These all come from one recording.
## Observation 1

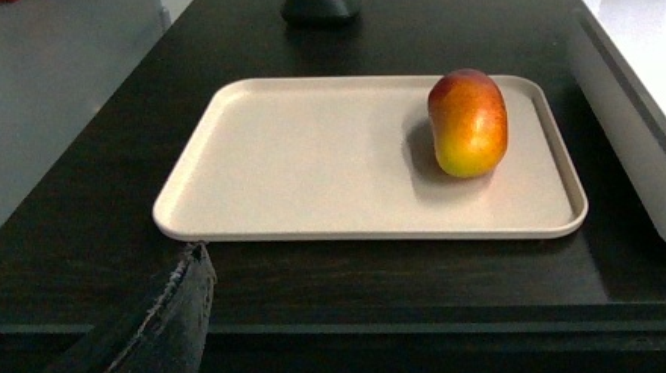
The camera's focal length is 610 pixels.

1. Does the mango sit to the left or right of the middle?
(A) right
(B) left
A
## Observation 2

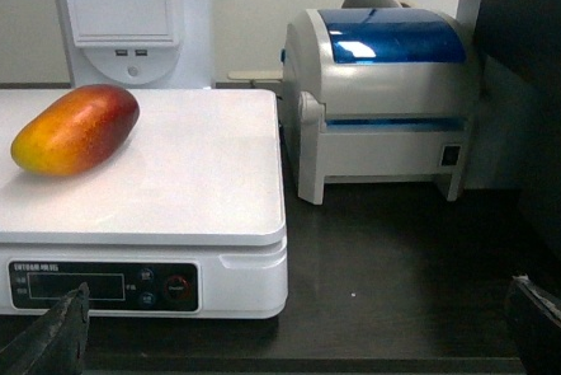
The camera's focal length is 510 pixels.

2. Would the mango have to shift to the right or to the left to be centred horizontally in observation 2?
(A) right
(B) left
A
